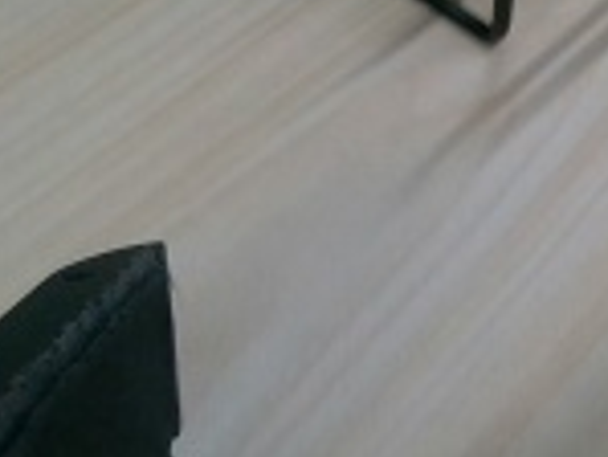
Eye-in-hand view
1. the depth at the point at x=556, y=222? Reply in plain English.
The depth is 174 mm.
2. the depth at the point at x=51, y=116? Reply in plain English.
The depth is 199 mm.
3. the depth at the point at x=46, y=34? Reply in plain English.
The depth is 211 mm.
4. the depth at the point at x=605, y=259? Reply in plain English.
The depth is 169 mm.
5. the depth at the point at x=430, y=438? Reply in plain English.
The depth is 155 mm.
